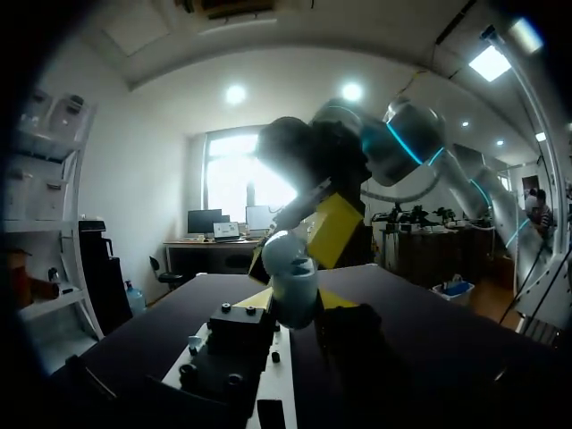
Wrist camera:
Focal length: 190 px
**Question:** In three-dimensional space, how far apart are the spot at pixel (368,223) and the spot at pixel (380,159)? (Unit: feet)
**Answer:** 8.9ft.

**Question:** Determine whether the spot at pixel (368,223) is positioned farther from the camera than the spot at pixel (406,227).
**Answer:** Yes.

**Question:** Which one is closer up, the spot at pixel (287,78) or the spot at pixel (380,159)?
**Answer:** The spot at pixel (380,159).

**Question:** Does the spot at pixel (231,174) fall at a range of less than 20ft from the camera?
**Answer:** Yes.

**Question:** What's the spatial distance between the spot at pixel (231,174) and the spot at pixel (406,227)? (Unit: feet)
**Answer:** 8.4ft.

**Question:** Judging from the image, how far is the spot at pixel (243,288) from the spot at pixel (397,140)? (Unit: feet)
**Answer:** 1.7ft.

